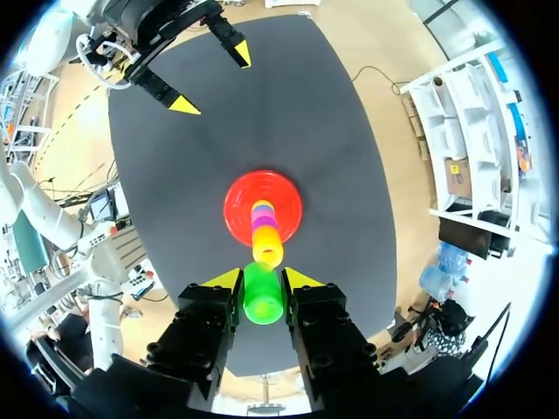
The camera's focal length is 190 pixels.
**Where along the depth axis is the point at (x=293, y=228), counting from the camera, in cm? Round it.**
Looks like 40 cm.

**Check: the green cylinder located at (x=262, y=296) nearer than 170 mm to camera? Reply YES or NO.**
YES

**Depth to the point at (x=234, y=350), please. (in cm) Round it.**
Approximately 46 cm.

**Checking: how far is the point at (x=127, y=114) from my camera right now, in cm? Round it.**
It's roughly 35 cm from the lens.

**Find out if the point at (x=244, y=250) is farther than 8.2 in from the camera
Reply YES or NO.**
YES

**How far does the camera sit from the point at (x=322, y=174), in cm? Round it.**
Around 41 cm.

